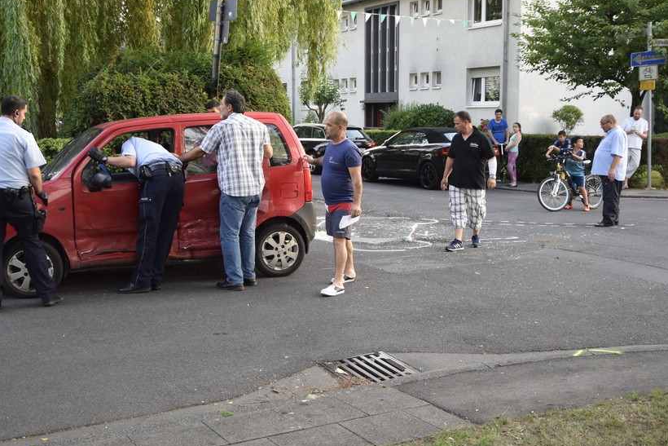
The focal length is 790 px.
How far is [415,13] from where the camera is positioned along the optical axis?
3407cm

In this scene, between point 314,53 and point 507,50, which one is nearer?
point 314,53

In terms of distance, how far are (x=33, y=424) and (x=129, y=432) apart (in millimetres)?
715

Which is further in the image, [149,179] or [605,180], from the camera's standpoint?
[605,180]

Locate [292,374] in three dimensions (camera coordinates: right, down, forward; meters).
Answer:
(-0.29, 1.06, 5.54)

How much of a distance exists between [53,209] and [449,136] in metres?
14.3

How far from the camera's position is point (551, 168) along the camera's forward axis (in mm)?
21351

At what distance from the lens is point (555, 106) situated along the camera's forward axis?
29.3 m

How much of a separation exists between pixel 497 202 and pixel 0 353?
42.0ft

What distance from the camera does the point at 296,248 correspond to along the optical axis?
352 inches

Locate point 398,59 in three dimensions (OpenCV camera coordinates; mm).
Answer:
(2935, -7428, 35644)

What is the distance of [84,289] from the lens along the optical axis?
328 inches

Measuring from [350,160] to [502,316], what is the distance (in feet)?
6.97

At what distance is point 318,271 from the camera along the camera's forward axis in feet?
30.6

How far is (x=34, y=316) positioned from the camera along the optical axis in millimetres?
7085

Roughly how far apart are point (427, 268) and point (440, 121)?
71.3 ft

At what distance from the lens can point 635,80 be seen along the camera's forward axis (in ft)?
68.5

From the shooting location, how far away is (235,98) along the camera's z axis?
317 inches

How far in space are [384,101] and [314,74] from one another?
20907mm

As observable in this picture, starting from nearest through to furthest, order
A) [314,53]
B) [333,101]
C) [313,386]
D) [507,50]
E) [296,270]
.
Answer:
[313,386], [296,270], [314,53], [507,50], [333,101]

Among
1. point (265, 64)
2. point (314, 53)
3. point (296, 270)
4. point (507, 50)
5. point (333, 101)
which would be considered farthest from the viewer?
point (333, 101)

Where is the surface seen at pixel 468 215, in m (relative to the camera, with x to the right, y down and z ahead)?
(1.85, -0.10, 10.92)

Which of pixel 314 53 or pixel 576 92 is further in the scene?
pixel 576 92
